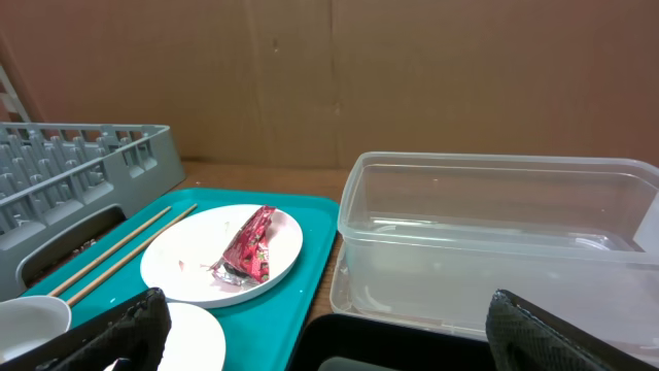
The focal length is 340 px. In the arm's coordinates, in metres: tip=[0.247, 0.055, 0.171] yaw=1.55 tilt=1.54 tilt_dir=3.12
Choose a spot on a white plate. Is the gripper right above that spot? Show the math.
White plate: pixel (193, 242)
Going straight down, the gripper lands: below the picture
Error right in the picture ≈ -0.181 m
Error up in the picture ≈ 0.280 m
Picture right, in the arm's axes = (cos(yaw), sin(yaw)) = (cos(1.55), sin(1.55)) = (0.021, 1.000)
Picture up, in the arm's axes = (-sin(yaw), cos(yaw)) = (-1.000, 0.021)
Move = error right × picture right + error up × picture up = -0.181 × (0.021, 1.000) + 0.280 × (-1.000, 0.021) = (-0.284, -0.175) m
Target = tip + move = (0.247, 0.055) + (-0.284, -0.175) = (-0.037, -0.120) m
Distance to move = √((-0.284)² + (-0.175)²) = 0.334 m
Lined up (within 0.02 m)? 0.334 ≥ 0.02, so no
